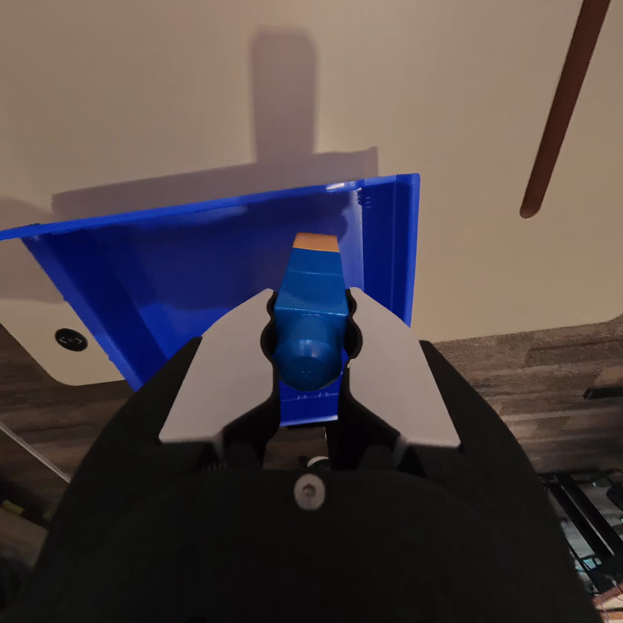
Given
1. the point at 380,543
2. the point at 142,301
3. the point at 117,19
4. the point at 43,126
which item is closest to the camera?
the point at 380,543

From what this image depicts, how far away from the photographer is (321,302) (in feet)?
0.367

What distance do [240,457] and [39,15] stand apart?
31.0cm

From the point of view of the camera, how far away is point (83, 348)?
32.9 cm

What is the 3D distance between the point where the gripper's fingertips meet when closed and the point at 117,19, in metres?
0.234

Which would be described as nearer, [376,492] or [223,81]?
[376,492]

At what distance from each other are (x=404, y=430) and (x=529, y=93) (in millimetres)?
294

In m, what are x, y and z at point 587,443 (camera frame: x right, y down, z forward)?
(2.017, 0.967, 1.911)

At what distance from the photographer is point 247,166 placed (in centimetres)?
23.0

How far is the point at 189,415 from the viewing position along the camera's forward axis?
6.7 centimetres

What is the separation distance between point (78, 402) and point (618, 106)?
2.100 m

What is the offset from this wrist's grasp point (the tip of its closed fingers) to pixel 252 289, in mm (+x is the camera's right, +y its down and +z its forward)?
(-66, -16, 150)

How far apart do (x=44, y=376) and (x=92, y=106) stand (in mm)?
1732

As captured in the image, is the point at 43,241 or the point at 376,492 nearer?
the point at 376,492

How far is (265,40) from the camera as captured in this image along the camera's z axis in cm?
18.8

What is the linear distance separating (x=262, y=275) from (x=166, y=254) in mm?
99

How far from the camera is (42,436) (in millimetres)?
1608

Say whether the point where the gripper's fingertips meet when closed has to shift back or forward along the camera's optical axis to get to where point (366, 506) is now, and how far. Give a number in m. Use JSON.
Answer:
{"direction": "back", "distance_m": 0.096}

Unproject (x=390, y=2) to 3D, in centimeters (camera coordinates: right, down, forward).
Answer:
(5.5, -21.3, 18.0)

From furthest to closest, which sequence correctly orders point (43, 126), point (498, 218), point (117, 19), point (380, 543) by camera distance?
point (498, 218) > point (43, 126) > point (117, 19) > point (380, 543)

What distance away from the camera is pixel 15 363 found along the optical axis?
1.293 meters

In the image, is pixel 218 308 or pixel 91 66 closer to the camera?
pixel 91 66

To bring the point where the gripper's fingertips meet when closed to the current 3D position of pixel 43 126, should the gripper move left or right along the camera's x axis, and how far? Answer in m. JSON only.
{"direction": "left", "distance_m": 0.213}

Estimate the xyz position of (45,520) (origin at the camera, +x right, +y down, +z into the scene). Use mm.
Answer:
(-2106, 1661, 2073)

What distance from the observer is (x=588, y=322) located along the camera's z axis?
34.1 centimetres

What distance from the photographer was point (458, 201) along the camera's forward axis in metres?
0.253

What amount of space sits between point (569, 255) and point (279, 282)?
0.322 meters
